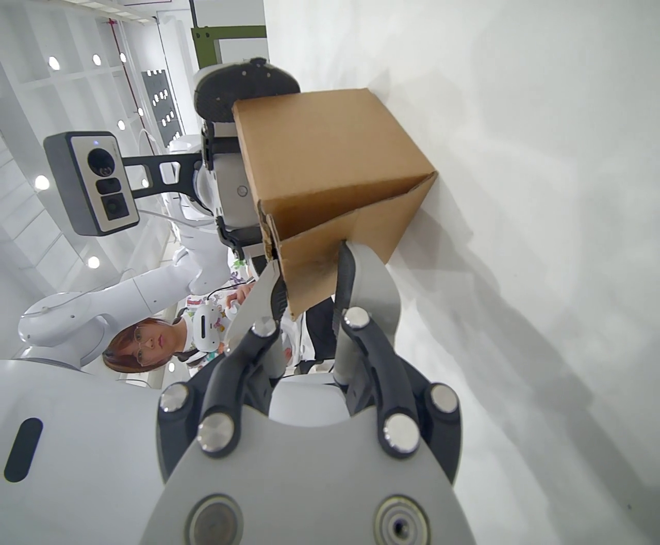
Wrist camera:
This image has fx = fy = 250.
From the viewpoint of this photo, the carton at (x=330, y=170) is 10 centimetres away.
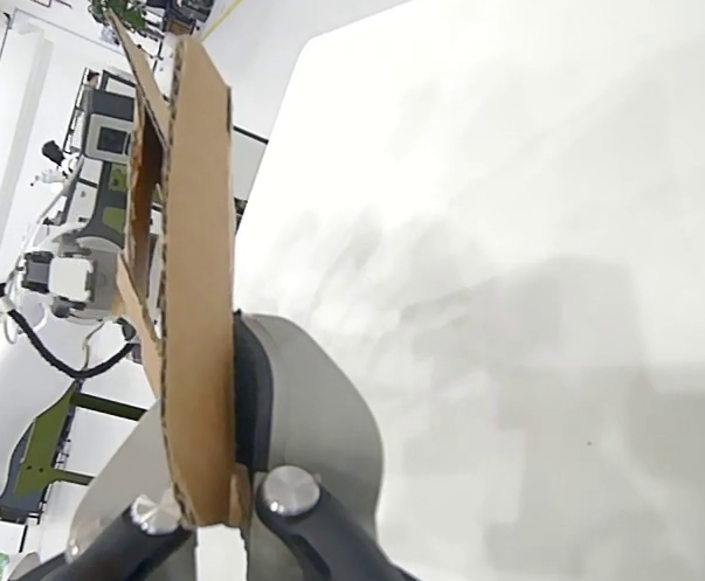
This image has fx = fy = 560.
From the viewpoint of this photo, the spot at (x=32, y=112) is 539 centimetres away.
